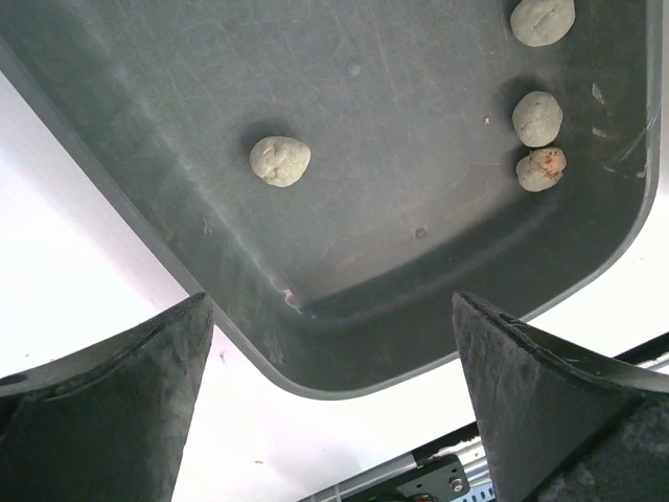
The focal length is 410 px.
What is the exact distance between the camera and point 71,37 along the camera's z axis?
0.596 feet

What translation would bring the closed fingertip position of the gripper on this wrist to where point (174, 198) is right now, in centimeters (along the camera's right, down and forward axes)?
(-8.5, -4.7, 6.7)

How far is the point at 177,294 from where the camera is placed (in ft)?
0.89

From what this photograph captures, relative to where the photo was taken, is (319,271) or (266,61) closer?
(266,61)

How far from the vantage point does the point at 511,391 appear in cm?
10.1

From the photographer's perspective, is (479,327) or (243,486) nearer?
(479,327)

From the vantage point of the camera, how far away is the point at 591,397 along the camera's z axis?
0.227 feet

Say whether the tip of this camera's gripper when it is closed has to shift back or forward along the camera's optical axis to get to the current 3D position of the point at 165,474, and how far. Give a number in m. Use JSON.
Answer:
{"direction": "back", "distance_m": 0.041}

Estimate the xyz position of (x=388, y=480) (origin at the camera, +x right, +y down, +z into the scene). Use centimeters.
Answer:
(5.3, 23.9, 42.3)

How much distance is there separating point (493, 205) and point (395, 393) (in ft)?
0.61

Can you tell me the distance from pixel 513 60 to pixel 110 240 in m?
0.27

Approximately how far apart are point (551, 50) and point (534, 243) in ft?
0.40

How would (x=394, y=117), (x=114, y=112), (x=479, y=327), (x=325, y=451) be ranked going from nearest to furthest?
1. (x=479, y=327)
2. (x=114, y=112)
3. (x=394, y=117)
4. (x=325, y=451)

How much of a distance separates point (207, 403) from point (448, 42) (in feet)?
1.01

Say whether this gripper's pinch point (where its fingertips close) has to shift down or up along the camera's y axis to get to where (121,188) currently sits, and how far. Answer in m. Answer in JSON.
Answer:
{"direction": "up", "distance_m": 0.046}

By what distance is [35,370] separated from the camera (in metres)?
0.08

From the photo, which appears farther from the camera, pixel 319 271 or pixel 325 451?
pixel 325 451

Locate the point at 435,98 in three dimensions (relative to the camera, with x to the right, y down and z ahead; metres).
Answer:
(0.058, -0.091, 0.242)

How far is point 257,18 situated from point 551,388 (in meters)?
0.21

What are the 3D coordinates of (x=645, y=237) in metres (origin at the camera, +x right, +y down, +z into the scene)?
(0.254, -0.011, 0.333)

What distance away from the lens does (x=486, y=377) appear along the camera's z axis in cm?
11.7

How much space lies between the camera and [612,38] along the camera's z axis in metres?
0.20

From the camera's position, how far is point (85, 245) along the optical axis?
0.24m

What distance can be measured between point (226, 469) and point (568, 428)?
0.36m

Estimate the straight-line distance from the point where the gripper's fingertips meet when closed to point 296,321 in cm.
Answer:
14.5

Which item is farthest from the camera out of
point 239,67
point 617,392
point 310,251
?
point 310,251

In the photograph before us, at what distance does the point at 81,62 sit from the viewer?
181mm
